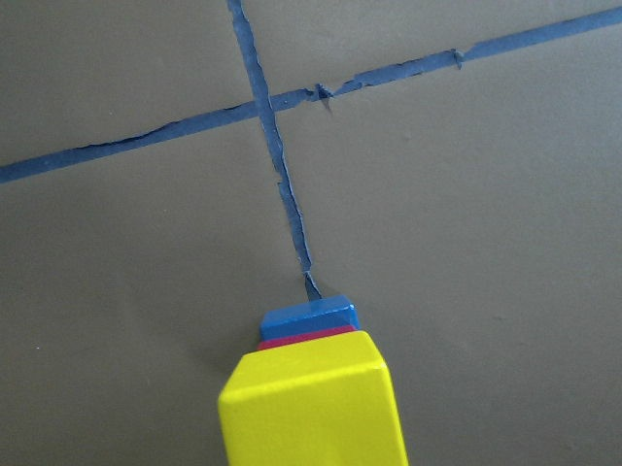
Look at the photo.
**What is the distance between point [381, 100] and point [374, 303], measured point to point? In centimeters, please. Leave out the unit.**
12.6

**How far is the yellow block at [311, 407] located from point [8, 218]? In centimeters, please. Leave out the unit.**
23.2

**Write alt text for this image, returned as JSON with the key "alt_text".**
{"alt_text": "Yellow, red and blue blocks on a grey surface with crossed lines of worn blue tape"}

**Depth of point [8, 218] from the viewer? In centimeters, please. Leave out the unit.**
27.0

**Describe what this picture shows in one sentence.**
A yellow block stands in front of a red piece and a blue piece on a grey surface marked with crossing strips of torn blue tape.

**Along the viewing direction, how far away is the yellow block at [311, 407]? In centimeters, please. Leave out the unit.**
14.0

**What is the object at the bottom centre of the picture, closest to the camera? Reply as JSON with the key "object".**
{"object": "yellow block"}

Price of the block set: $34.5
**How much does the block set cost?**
$34.5

